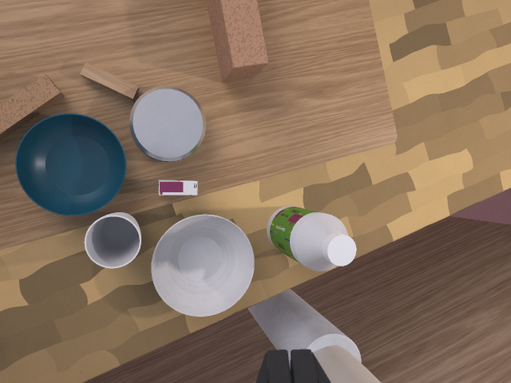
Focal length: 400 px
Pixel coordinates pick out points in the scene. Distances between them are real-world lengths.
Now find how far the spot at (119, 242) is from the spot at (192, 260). 9.0 cm
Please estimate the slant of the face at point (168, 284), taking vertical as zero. 37°
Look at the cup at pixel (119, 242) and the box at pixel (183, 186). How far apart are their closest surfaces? 3.7 cm
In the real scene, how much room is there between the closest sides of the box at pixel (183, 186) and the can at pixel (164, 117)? 2.1 cm
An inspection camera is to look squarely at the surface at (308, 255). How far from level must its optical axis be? 31°
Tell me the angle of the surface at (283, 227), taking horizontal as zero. 90°
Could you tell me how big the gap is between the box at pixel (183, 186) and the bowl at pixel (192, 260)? 2.3 cm
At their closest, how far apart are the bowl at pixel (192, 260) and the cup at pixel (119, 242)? 1.8 cm
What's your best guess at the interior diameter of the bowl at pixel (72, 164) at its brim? 10.6 cm
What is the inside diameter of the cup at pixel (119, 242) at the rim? 5.0 cm
